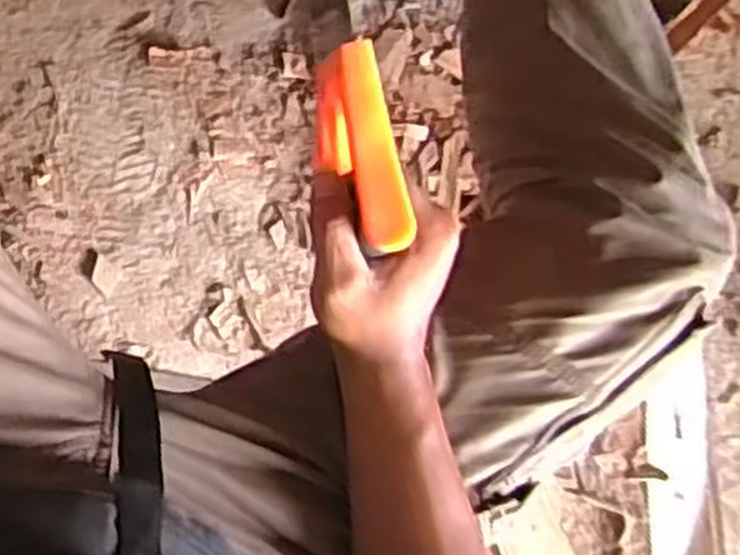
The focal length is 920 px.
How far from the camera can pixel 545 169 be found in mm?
652

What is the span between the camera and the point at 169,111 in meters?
0.806

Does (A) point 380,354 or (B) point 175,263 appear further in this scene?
(B) point 175,263

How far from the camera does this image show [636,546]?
99.1 centimetres

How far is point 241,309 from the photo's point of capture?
0.831 metres

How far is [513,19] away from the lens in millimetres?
722

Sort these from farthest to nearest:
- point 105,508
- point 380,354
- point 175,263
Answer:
point 175,263 → point 380,354 → point 105,508

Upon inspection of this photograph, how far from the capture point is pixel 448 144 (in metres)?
0.891

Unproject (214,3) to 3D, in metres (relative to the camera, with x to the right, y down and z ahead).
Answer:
(-0.140, -0.242, 0.820)

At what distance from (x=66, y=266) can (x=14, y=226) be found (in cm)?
5.7

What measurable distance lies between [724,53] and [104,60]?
1.940 ft

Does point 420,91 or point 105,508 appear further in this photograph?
point 420,91

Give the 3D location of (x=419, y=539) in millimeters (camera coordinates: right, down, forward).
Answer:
(21, 136, 497)

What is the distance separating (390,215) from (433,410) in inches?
4.91

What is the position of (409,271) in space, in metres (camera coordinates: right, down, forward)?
(0.015, -0.002, 0.485)

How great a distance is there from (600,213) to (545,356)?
0.105m

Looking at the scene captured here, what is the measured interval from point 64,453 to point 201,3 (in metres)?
0.494

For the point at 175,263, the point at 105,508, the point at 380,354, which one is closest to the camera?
the point at 105,508

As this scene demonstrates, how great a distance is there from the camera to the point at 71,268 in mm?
772

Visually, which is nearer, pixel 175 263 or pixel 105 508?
pixel 105 508

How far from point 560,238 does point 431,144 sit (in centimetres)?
26.0

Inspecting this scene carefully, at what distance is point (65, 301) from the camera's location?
2.522 ft

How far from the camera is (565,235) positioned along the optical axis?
2.115 ft
